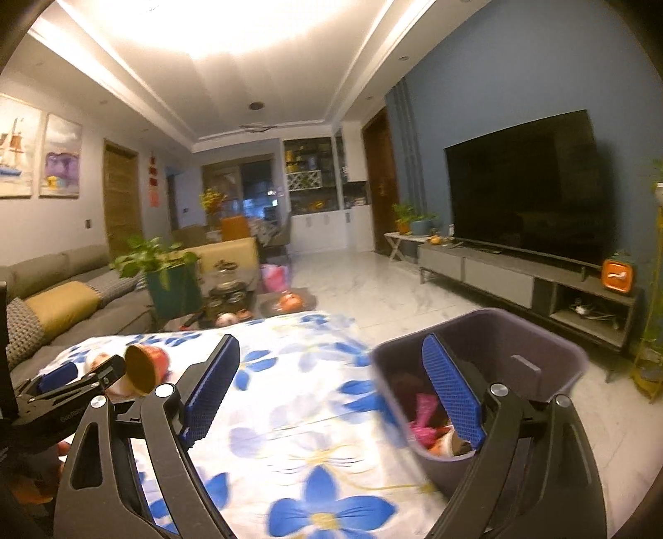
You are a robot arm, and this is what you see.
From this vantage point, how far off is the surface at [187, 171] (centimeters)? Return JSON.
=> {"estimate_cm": 433}
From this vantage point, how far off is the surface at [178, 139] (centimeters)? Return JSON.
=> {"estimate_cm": 336}
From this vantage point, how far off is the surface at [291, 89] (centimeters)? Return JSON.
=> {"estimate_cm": 296}
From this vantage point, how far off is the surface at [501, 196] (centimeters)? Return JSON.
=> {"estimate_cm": 146}
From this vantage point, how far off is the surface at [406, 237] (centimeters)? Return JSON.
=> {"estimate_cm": 262}
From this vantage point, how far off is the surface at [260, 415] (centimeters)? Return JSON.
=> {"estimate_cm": 24}
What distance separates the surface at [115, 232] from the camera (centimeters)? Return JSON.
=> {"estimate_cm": 223}
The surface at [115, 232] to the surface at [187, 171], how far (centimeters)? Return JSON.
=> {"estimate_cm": 265}
